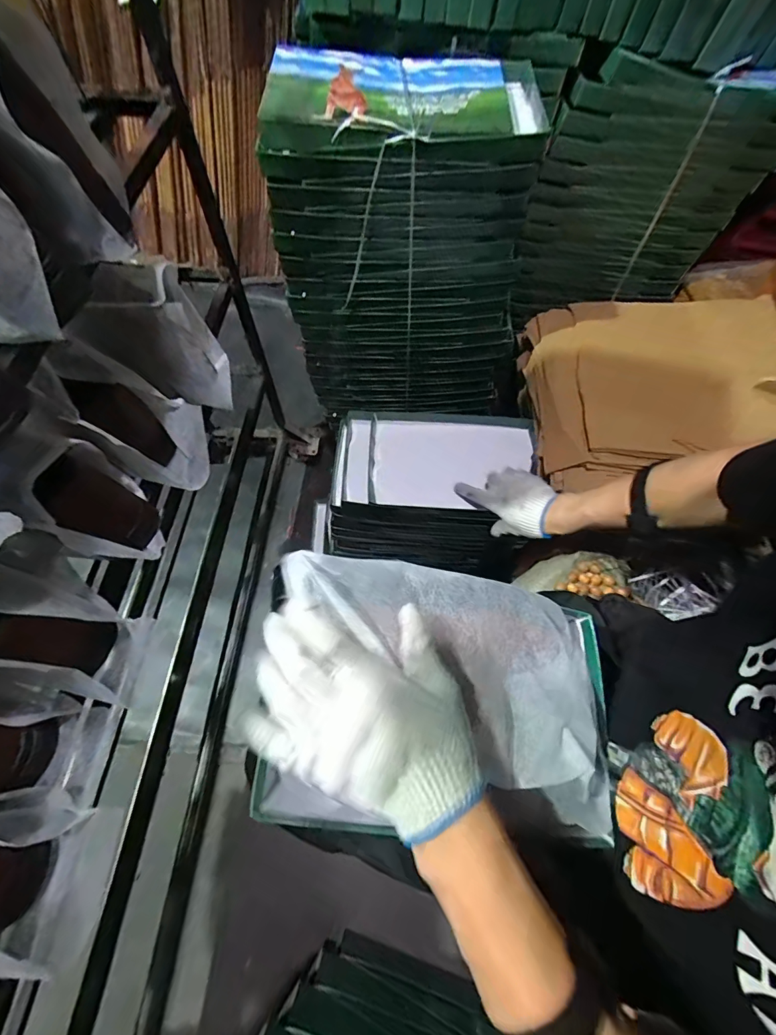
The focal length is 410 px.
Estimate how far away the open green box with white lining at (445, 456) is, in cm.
79.1
